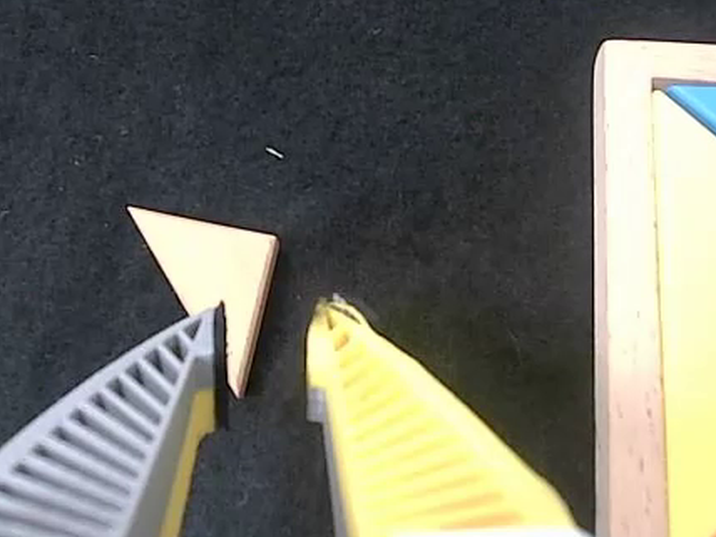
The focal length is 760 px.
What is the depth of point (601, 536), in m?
0.14
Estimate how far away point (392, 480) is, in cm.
9.2
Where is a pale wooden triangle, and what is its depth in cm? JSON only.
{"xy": [211, 268], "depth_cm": 16.2}
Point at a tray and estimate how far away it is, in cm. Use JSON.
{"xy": [621, 306], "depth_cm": 15.1}
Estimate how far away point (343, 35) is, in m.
0.19
